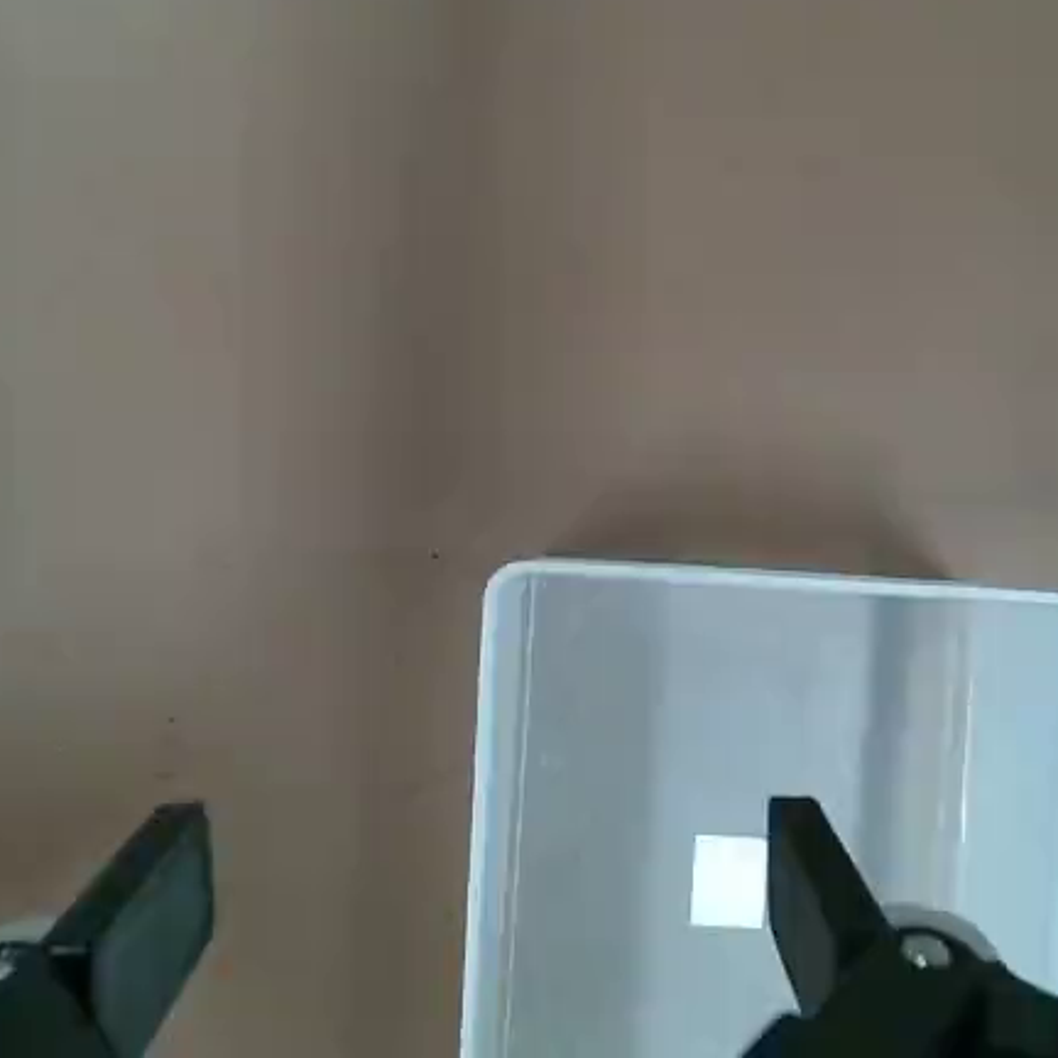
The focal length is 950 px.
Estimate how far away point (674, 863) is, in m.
0.46
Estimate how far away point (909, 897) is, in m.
0.46
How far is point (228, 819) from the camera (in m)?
0.47
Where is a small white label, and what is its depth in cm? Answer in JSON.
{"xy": [728, 863], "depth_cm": 46.1}
